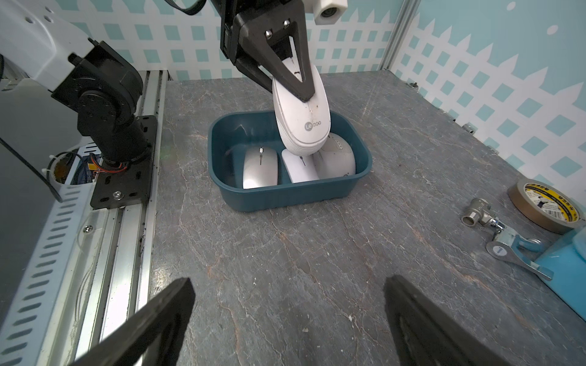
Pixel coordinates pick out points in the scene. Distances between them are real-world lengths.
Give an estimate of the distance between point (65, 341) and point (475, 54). About 89.2 cm.
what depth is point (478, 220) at About 34.5 cm.
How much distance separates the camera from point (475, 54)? About 52.6 cm.
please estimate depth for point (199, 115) About 45.4 cm.
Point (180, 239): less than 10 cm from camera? Nope.
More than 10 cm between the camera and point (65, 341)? Yep.
